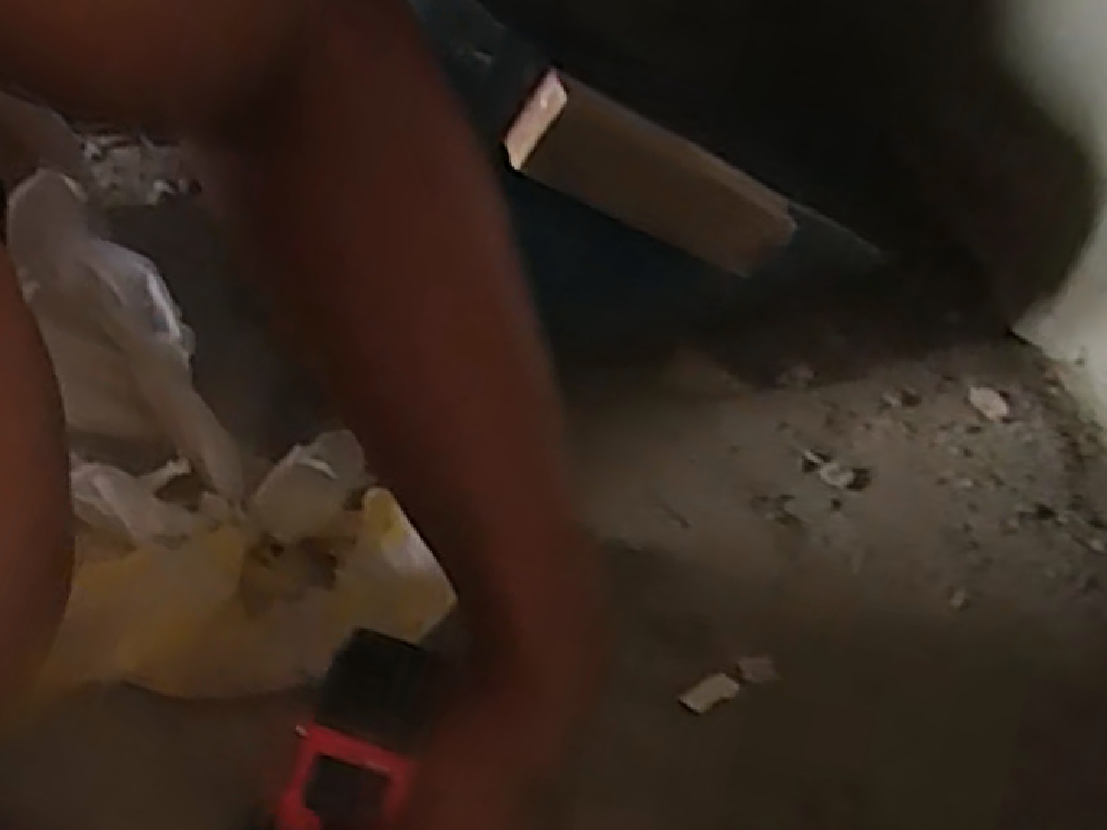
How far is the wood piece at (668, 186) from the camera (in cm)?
49.8
